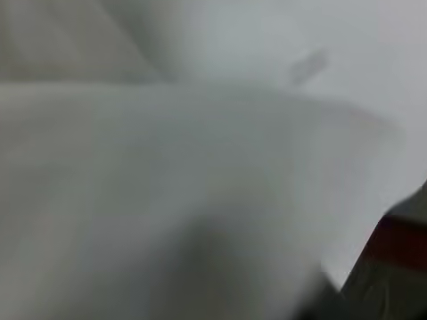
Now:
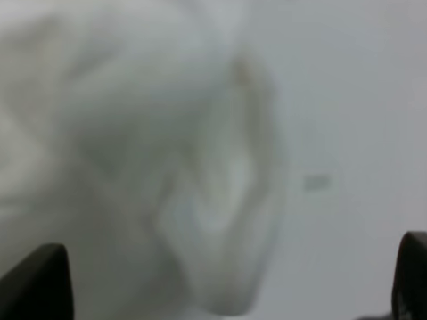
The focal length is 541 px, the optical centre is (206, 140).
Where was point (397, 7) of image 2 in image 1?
out of view
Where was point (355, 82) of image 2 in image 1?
out of view
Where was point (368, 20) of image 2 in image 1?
out of view
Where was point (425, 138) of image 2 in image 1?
out of view
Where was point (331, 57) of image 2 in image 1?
out of view
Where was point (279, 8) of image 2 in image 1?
out of view
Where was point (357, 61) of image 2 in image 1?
out of view
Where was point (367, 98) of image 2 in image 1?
out of view
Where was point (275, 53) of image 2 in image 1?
out of view
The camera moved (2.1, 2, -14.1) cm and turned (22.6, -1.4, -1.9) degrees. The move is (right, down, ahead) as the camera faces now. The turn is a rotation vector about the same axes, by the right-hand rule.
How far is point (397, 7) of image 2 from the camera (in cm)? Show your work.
Same point in image 1: out of view, so can't triangulate
Depth by eye ≈ 46.6 cm
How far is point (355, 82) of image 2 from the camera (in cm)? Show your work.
Same point in image 1: out of view, so can't triangulate
Depth by eye ≈ 42.6 cm
